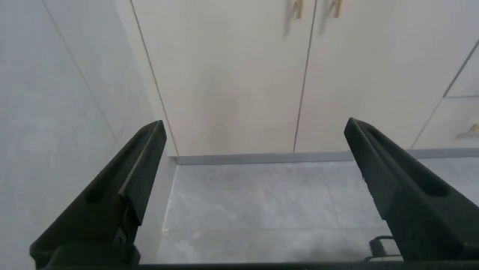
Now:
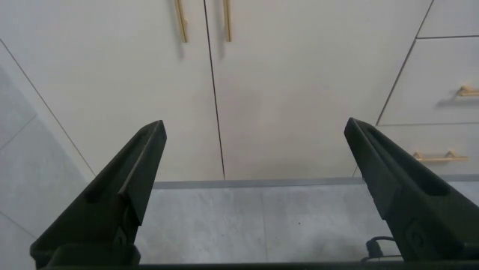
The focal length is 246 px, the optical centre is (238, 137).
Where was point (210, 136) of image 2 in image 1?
[292, 108]
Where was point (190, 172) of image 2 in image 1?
[264, 145]
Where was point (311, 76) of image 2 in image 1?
[393, 50]
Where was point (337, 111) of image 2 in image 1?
[407, 82]
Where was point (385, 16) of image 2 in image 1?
out of view
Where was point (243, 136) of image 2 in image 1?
[321, 107]
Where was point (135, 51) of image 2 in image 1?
[249, 28]
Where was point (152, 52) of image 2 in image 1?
[263, 29]
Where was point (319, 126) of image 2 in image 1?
[389, 97]
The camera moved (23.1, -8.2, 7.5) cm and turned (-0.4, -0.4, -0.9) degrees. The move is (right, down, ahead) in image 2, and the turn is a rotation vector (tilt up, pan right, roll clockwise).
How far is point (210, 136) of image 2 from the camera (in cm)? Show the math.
In image 1: (292, 108)
Lens distortion: small
Without the rotation = (292, 108) rotated by (0.4, 0.4, 0.9) degrees = (294, 107)
Parallax in x = 294 - 210 = 84 px
Pixels from centre = 294 - 238 = 56 px
Depth = (focal length · move right - pixels from centre · move ahead) / parallax = (246 · 23.1 - 56 · 7.5) / 84 = (5682.6 - 420) / 84 = 5262.6 / 84 = 62.7 cm
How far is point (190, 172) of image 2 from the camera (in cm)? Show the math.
In image 1: (264, 145)
Lens distortion: small
Without the rotation = (264, 145) rotated by (0.4, 0.4, 0.9) degrees = (266, 144)
Parallax in x = 266 - 190 = 76 px
Pixels from centre = 266 - 238 = 28 px
Depth = (focal length · move right - pixels from centre · move ahead) / parallax = (246 · 23.1 - 28 · 7.5) / 76 = (5682.6 - 210) / 76 = 5472.6 / 76 = 72.0 cm
